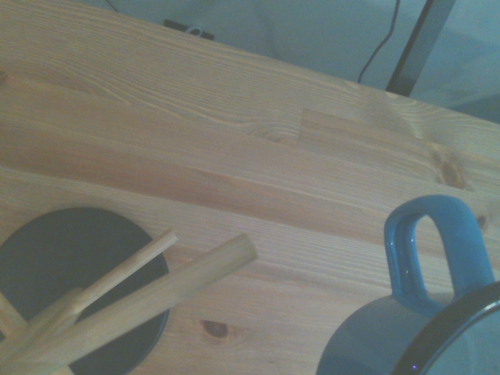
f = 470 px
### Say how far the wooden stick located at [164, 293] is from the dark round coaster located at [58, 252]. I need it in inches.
12 in.

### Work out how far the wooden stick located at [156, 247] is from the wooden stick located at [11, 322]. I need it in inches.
4 in.

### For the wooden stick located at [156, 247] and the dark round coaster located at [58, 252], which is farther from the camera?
The dark round coaster.

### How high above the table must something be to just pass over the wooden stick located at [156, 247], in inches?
6 in.

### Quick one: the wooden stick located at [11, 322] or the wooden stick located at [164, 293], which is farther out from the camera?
The wooden stick located at [11, 322].

